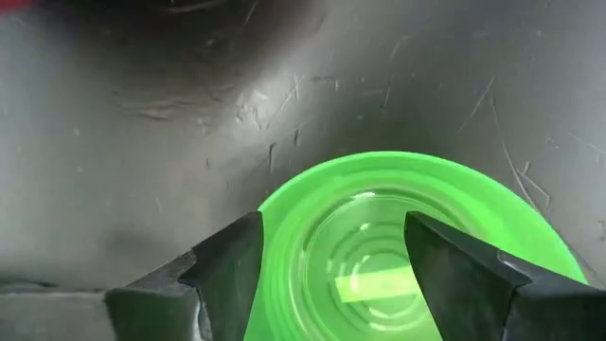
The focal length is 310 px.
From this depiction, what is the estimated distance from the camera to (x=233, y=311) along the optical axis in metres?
0.076

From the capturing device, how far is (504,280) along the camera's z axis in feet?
0.197

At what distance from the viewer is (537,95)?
14.2 cm

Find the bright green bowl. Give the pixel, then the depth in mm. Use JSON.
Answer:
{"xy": [378, 256], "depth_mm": 143}

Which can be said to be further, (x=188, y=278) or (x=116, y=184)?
(x=116, y=184)

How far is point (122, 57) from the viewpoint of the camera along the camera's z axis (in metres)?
0.145

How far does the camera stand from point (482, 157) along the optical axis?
0.487 ft

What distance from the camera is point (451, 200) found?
0.455 feet

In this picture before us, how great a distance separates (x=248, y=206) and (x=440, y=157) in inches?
3.87

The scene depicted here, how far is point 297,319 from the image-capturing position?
14.6cm

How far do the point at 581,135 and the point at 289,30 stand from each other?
0.484ft

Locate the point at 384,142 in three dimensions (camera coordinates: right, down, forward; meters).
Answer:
(0.038, -0.015, 0.149)

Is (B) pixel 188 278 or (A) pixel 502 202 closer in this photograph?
(B) pixel 188 278

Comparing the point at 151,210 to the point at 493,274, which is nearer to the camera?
the point at 493,274

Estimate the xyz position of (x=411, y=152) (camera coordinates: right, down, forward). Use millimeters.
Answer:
(47, -9, 137)

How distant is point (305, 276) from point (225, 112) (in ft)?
0.287

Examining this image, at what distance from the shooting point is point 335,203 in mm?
142

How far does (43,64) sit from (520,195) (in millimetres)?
242
